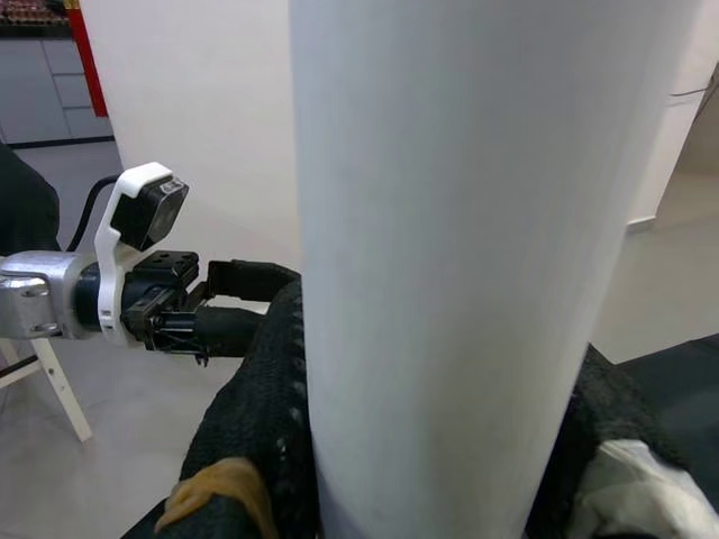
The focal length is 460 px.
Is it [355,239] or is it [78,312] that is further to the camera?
[78,312]

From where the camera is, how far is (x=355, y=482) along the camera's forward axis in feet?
0.20

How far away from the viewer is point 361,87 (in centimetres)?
5.3

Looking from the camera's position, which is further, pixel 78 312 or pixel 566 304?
pixel 78 312

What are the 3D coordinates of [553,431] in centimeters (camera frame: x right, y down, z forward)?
(2.7, 2.4, 6.7)

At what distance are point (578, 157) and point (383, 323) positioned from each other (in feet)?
0.10

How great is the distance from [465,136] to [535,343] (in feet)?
0.10

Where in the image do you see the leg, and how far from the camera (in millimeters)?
(449,258), 55 millimeters

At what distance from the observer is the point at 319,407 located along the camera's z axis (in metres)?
0.06

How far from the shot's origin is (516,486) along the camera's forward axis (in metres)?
0.06

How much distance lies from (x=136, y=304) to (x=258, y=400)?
228mm

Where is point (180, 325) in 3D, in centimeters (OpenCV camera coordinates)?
(-10.3, 3.5, 25.5)

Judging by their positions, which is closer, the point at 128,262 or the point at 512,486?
the point at 512,486

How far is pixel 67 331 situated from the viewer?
288 millimetres

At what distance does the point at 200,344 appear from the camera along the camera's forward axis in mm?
250

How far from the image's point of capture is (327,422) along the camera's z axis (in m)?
0.06

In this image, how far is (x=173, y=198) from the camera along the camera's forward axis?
281mm

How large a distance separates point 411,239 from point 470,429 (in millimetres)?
29
